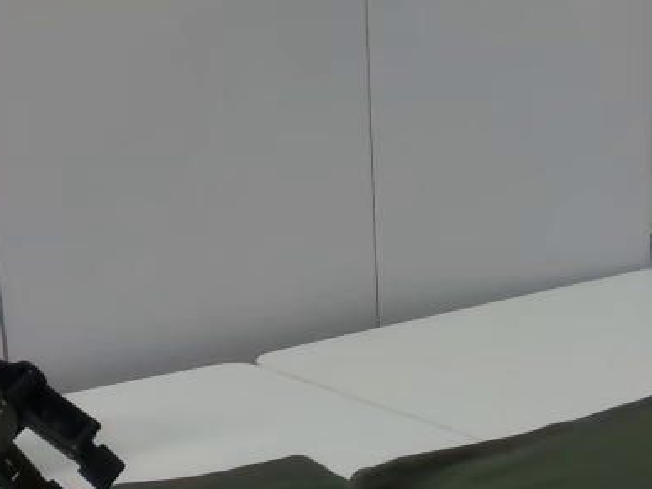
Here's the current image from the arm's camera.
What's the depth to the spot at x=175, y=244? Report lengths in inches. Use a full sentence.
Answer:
Measured from the camera, the spot at x=175, y=244 is 38.1 inches away.
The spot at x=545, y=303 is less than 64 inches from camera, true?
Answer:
yes
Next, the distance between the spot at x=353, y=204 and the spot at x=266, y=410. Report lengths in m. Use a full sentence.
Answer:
A straight line from the spot at x=353, y=204 to the spot at x=266, y=410 would be 0.339 meters long.
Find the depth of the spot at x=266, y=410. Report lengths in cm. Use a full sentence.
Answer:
The distance from the camera to the spot at x=266, y=410 is 78.5 centimeters.
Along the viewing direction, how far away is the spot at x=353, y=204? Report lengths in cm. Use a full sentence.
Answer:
Along the camera's viewing axis, the spot at x=353, y=204 is 106.8 centimeters out.
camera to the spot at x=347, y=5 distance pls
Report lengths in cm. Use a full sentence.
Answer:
The camera is separated from the spot at x=347, y=5 by 103.8 centimeters.
